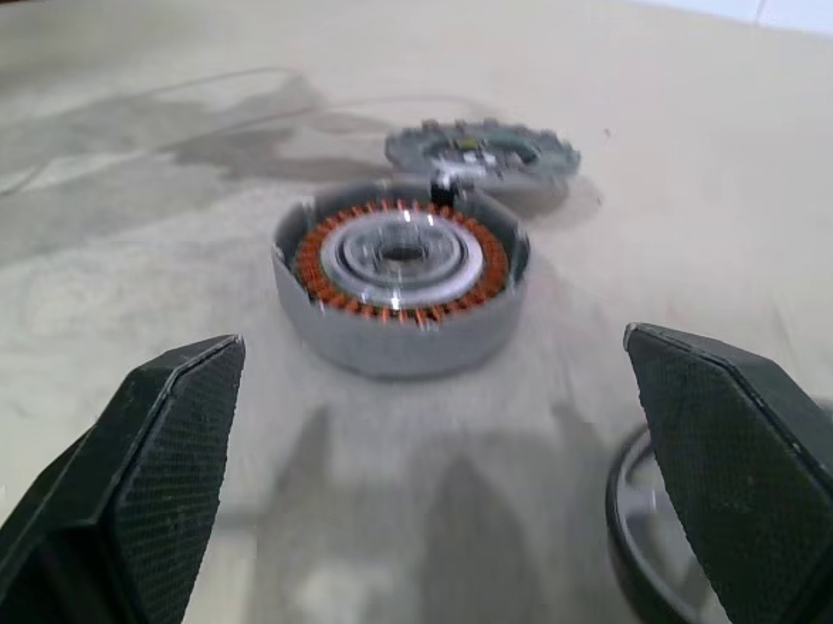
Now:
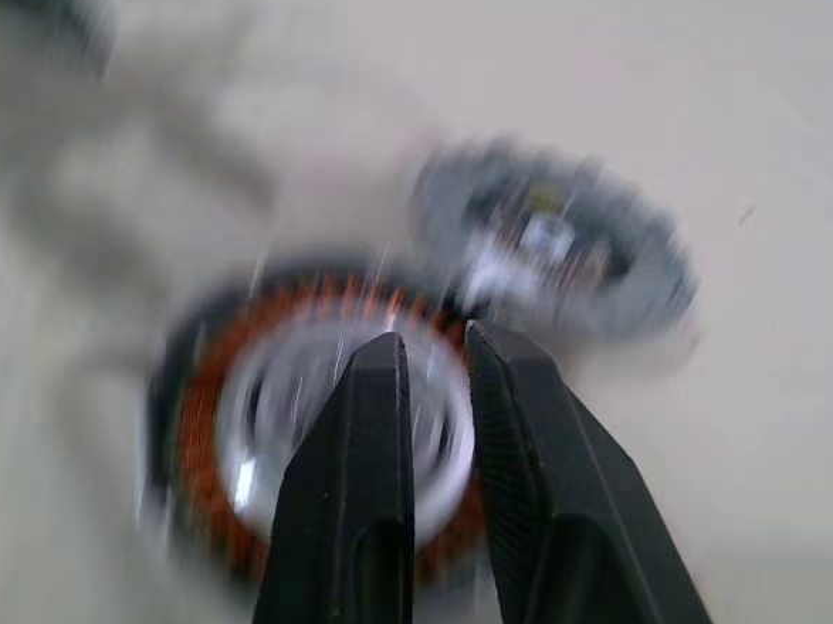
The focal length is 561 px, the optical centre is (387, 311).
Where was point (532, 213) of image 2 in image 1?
[465, 151]
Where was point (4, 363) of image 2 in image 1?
[157, 316]
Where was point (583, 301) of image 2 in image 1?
[515, 174]
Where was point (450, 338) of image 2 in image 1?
[443, 209]
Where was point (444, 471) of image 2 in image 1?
[469, 260]
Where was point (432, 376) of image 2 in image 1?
[441, 227]
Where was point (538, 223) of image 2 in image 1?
[471, 153]
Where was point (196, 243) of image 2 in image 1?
[249, 230]
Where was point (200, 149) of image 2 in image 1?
[224, 184]
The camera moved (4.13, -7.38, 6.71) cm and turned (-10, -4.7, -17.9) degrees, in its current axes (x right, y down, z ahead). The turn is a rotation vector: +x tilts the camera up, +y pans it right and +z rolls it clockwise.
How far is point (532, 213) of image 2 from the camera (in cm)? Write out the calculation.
In image 1: (465, 151)
Lens distortion: small
Without the rotation = (465, 151) rotated by (10, 4.7, 17.9) degrees = (584, 79)
Parallax in y = 79 - 213 = -134 px
Pixels from centre = 79 - 311 = -232 px
Depth = (focal length × move down - pixels from centre × move ahead) / parallax = (561 × (-7.38) - (-232) × 6.71) / (-134) = (-4140.18 - (-1556.72)) / (-134) = -2583.46 / (-134) = 19.3 cm
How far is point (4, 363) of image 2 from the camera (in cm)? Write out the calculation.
In image 1: (157, 316)
Lens distortion: small
Without the rotation = (157, 316) rotated by (10, 4.7, 17.9) degrees = (228, 156)
Parallax in x = 228 - 4 = 224 px
Pixels from centre = 228 - 387 = -159 px
Depth = (focal length × move right - pixels from centre × move ahead) / parallax = (561 × 4.13 - (-159) × 6.71) / 224 = (2316.93 - (-1066.89)) / 224 = 3383.82 / 224 = 15.1 cm
